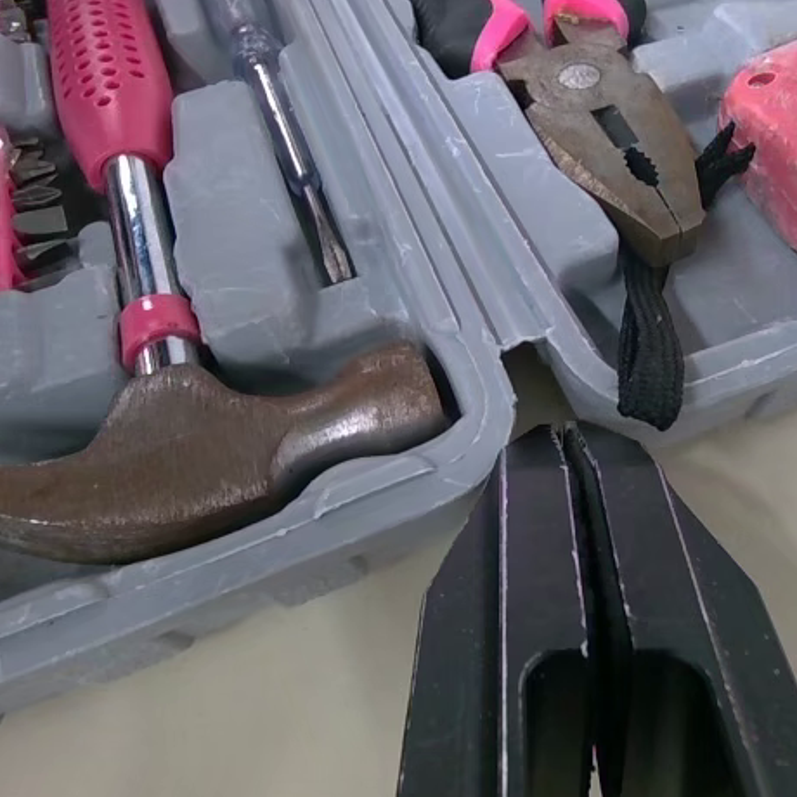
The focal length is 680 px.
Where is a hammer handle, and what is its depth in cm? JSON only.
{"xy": [111, 89], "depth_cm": 13.4}
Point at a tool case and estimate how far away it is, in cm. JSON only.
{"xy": [482, 253], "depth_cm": 11.1}
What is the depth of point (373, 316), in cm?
11.4
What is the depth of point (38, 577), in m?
0.097
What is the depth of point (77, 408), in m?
0.108
